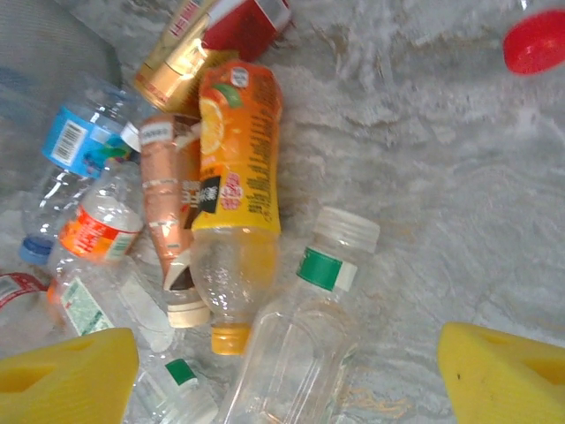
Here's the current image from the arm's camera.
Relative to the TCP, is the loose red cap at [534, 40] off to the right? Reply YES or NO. YES
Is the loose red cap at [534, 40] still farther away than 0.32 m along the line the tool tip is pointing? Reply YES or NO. NO
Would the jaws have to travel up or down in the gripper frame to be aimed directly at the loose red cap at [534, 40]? up
